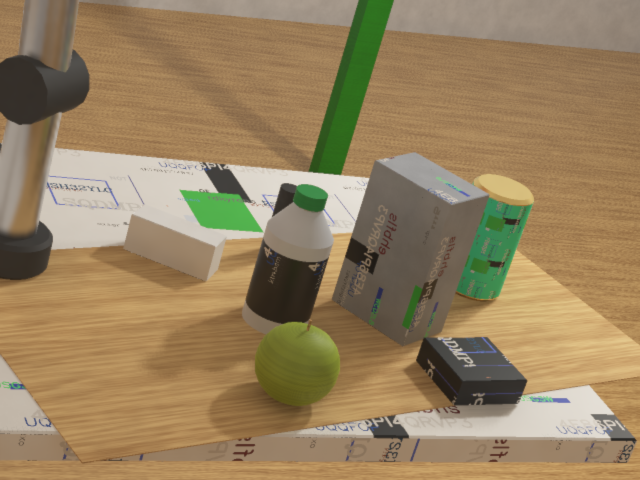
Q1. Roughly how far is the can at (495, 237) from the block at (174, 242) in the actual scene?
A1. roughly 0.34 m

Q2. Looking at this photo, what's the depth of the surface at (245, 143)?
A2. roughly 3.47 m

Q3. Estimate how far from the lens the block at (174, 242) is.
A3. roughly 1.46 m

